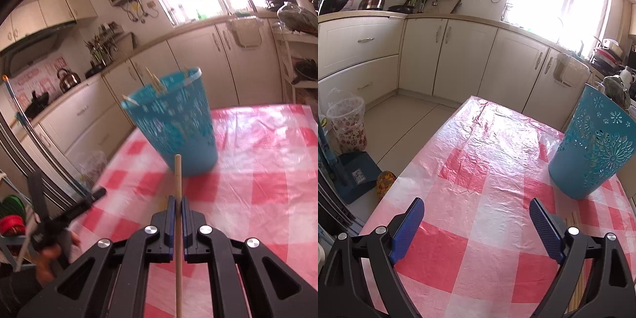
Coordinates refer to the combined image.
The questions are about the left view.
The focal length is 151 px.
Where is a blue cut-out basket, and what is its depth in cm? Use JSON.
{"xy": [178, 132], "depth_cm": 19.5}
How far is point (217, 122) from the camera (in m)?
0.354
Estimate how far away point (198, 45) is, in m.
0.795
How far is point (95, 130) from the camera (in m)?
1.160
